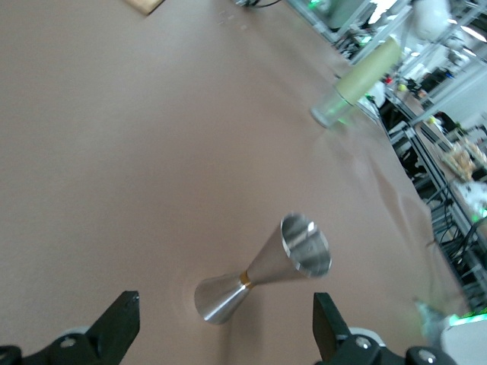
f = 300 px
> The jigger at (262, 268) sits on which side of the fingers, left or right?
right
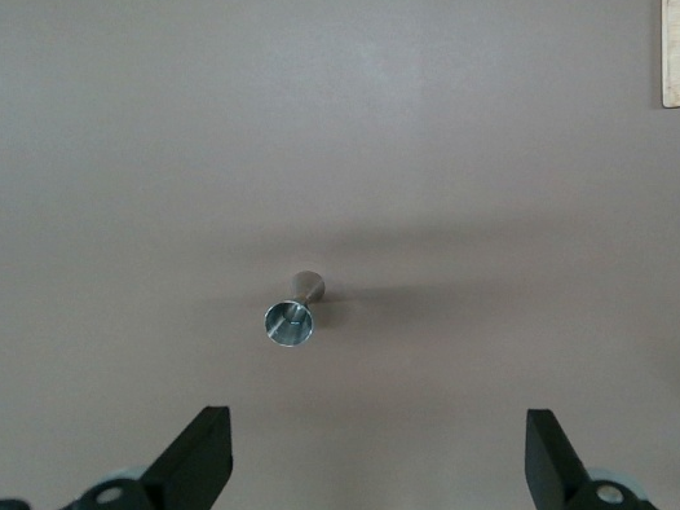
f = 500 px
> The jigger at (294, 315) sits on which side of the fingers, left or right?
left
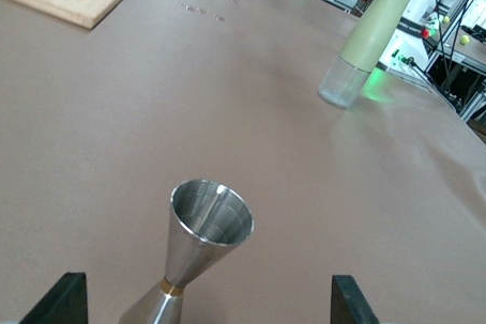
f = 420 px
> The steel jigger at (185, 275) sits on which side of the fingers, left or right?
left
